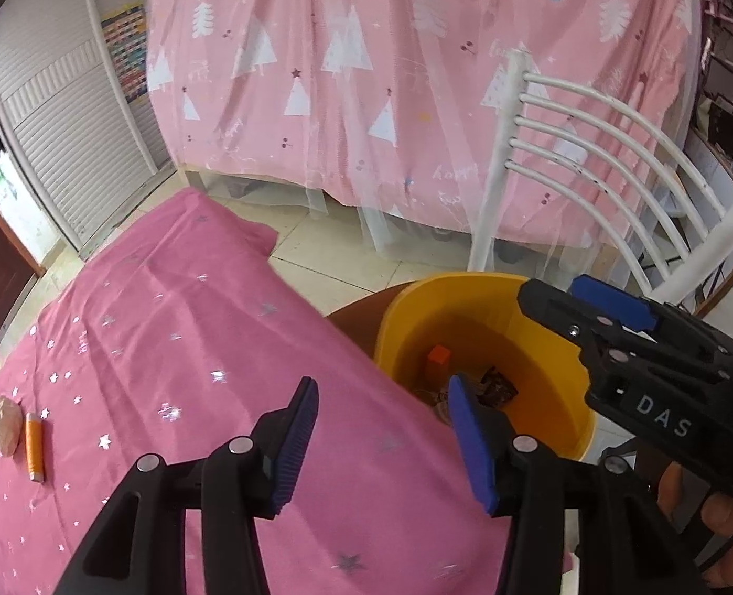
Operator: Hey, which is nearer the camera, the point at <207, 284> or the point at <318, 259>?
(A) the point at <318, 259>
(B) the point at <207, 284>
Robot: B
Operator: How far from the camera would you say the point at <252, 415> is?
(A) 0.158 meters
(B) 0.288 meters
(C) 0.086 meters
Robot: A
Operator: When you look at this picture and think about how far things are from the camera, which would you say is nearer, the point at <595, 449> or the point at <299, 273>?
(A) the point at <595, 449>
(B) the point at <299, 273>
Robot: A
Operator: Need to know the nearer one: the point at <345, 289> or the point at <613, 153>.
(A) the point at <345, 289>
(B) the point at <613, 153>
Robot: B
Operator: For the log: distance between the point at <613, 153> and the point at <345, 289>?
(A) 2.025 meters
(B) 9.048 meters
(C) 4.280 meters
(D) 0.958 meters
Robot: D
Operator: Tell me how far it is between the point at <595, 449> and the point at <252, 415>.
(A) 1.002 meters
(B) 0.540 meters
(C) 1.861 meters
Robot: A
